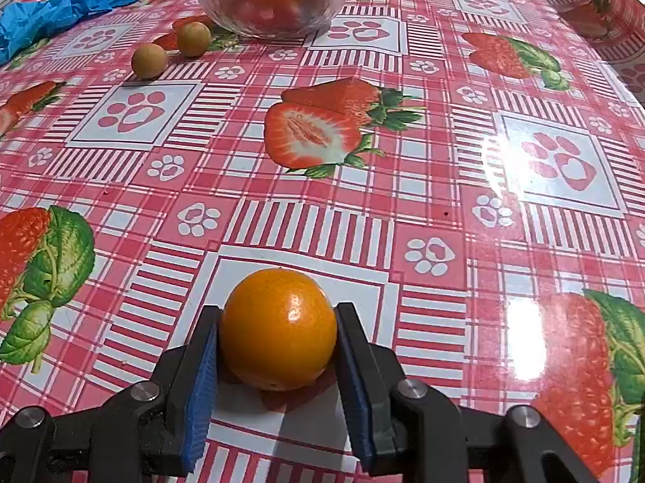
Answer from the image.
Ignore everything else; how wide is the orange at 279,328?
3.3 centimetres
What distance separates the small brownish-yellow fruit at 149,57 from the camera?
23.9 centimetres
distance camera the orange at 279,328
9.9 centimetres
